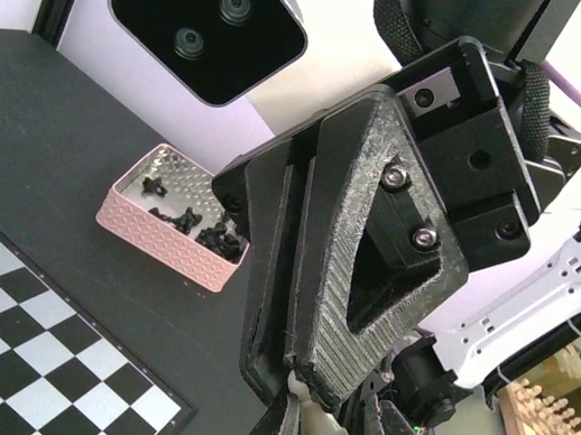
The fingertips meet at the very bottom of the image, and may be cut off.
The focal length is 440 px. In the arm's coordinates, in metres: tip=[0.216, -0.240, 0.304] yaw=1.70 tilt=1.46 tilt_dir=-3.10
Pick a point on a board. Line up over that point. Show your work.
Board: pixel (63, 398)
Where the gripper would land: (333, 423)
Offset right in the image ≈ -0.059 m
Offset up in the image ≈ 0.164 m
Image right, in the arm's axes = (cos(yaw), sin(yaw)) = (cos(1.70), sin(1.70)) = (-0.129, 0.992)
Image up, in the arm's axes = (-sin(yaw), cos(yaw)) = (-0.992, -0.129)
Move = offset right × image right + offset up × image up = -0.059 × (-0.129, 0.992) + 0.164 × (-0.992, -0.129) = (-0.155, -0.080) m
Target = tip + move = (0.216, -0.240) + (-0.155, -0.080) = (0.061, -0.320) m
Distance to move = √((-0.155)² + (-0.080)²) = 0.174 m
Lined up before the move (within 0.02 m)? 0.174 ≥ 0.02, so no
